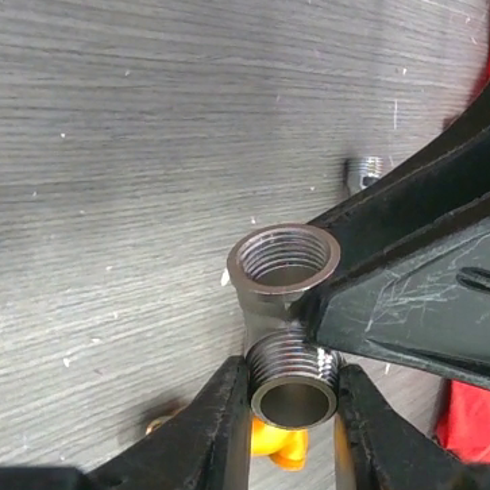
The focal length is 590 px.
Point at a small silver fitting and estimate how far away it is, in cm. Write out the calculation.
Position in the image: (282, 261)
Edge pixels: (283, 224), (283, 427)
Size in pixels = 427 − 224 = 203 px
True size ≈ 4.8 cm
Distance = focal length × true size / size in pixels = 590 × 4.8 / 203 = 14.0 cm
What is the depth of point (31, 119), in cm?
17.8
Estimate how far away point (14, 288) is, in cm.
18.6
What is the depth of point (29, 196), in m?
0.183
